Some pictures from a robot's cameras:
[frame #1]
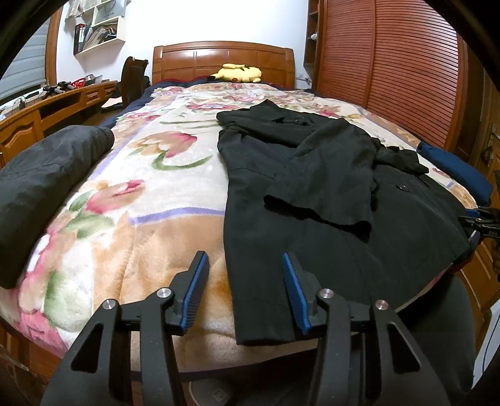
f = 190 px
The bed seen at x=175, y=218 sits 161 mm from the camera.
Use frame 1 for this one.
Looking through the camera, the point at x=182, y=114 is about 530 mm away.
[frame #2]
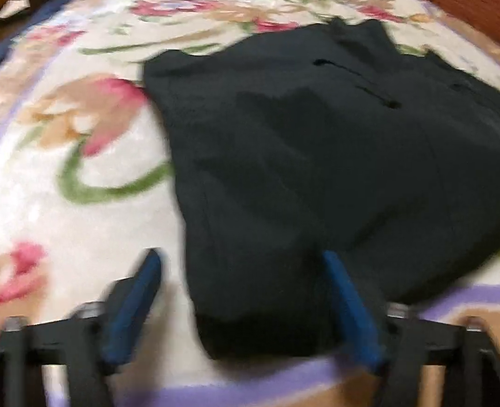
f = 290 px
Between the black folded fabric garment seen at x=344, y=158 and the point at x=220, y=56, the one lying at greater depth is the point at x=220, y=56.
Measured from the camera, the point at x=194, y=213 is 125 mm away.
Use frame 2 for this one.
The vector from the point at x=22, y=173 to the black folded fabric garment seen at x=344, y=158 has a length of 227 mm.
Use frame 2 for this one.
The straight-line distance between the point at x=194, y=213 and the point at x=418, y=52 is 504 mm.
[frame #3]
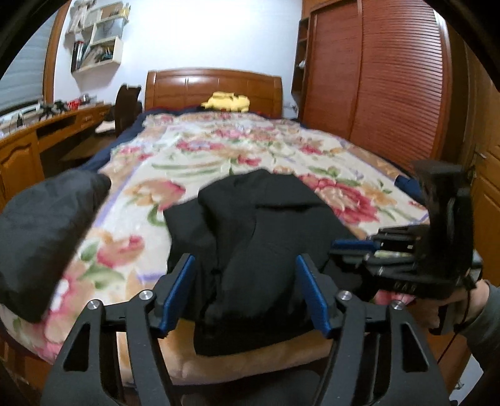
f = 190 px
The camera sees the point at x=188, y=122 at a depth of 1228 mm.
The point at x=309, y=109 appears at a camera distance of 1511 mm.
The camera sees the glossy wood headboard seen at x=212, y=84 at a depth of 1523 mm.
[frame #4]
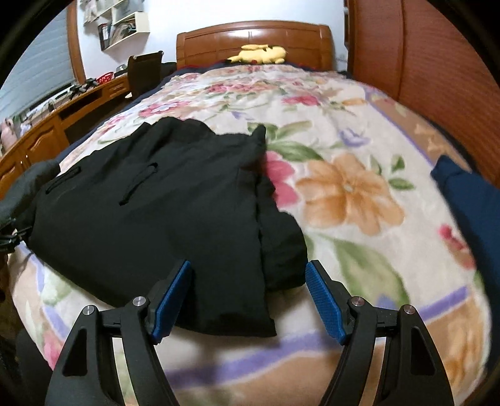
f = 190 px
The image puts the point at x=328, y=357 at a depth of 98 mm.
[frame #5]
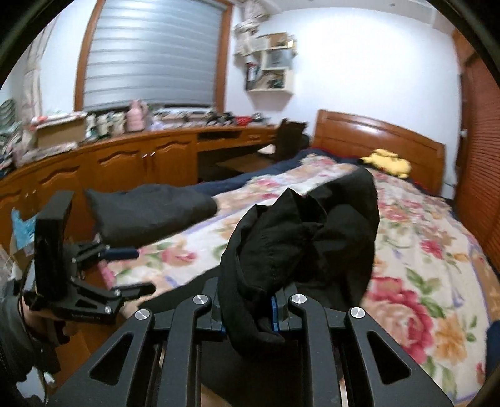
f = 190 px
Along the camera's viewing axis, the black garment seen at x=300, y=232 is 102 mm out.
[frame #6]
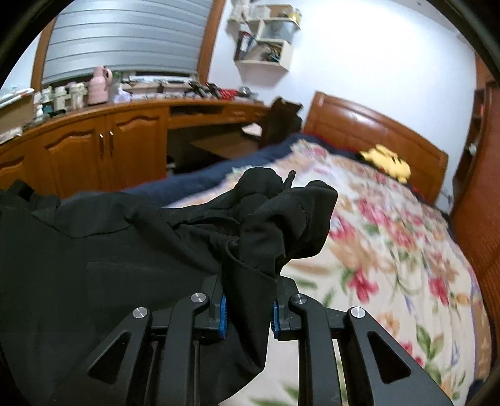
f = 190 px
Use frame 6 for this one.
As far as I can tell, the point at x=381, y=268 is 385 mm from the camera.
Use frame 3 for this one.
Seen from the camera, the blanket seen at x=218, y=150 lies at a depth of 688 mm.
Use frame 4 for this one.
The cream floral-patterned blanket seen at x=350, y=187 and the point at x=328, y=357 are 198 mm apart.
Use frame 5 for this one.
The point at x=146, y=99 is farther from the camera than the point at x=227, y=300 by 1255 mm.
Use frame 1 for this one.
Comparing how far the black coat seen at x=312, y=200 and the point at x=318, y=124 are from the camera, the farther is the point at x=318, y=124.
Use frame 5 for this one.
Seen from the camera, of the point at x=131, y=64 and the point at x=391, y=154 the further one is the point at x=391, y=154.
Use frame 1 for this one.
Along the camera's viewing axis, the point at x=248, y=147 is 299 mm out.
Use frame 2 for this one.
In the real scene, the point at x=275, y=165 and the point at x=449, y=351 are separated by 104 mm, point to point.
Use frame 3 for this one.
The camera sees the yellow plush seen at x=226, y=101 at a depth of 1496 mm.
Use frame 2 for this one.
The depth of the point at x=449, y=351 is 58 mm.
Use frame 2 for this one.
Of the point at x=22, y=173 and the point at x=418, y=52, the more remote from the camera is the point at x=418, y=52.
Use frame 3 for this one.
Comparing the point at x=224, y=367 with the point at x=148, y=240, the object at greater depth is the point at x=148, y=240.
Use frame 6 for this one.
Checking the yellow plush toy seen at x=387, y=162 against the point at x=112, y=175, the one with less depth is the point at x=112, y=175.
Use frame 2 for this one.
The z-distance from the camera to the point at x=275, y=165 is 132 mm.
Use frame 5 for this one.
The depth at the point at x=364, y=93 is 1352 mm.
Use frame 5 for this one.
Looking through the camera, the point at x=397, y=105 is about 1217 mm away.
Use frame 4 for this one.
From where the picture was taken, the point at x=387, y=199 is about 209 mm away.
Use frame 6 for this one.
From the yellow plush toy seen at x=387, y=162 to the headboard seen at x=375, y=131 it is 287 mm.
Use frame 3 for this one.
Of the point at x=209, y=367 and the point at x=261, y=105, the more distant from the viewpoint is the point at x=261, y=105.
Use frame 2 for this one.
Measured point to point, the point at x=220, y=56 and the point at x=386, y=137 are 170 mm apart.
